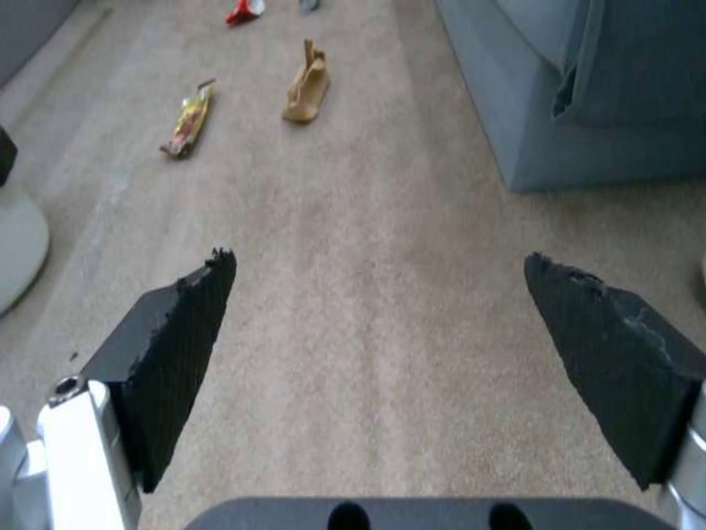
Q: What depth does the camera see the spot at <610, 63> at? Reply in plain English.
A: Maybe 38.1 cm.
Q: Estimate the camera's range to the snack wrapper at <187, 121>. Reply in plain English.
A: Estimated at 78.0 cm.
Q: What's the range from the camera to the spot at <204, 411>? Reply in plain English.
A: 43.9 cm or so.
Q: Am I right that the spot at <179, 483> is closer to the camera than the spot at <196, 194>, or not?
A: Yes.
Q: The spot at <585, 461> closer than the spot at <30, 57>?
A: Yes.
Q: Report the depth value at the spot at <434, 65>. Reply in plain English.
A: 82.4 cm, roughly.
